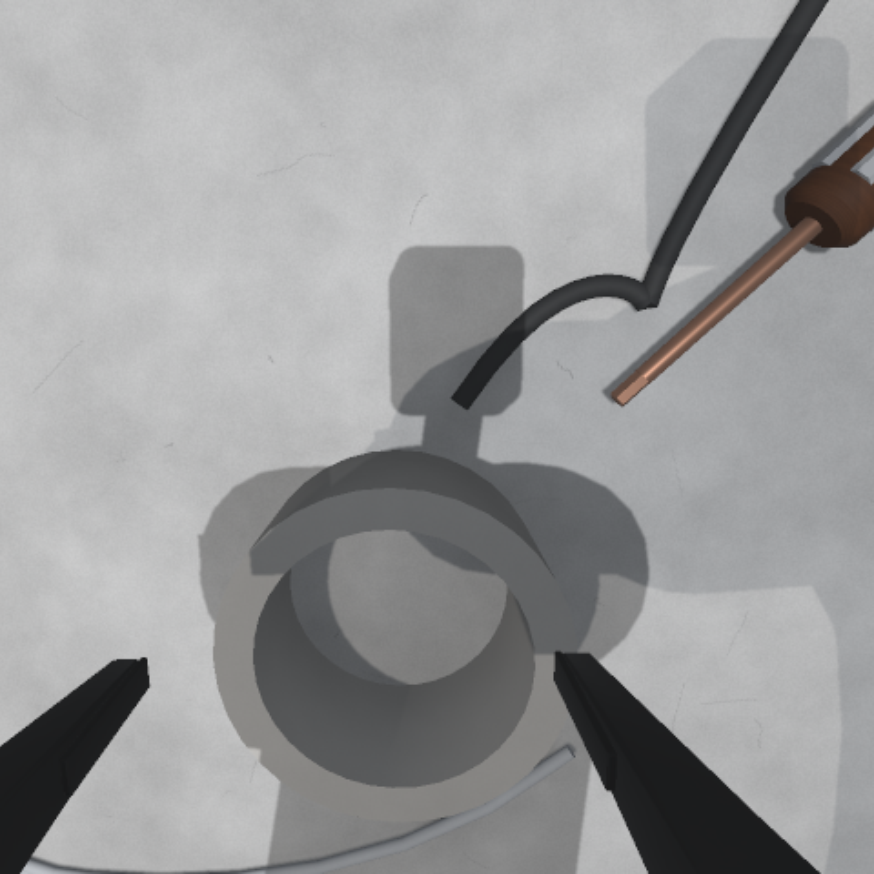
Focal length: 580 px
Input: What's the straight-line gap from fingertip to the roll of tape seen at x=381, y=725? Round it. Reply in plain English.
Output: Distance is 9 centimeters.
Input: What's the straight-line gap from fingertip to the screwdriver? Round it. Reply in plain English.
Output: Distance is 17 centimeters.
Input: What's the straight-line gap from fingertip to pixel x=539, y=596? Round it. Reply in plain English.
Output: Distance is 6 centimeters.
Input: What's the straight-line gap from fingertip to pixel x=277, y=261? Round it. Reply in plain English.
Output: Distance is 13 centimeters.
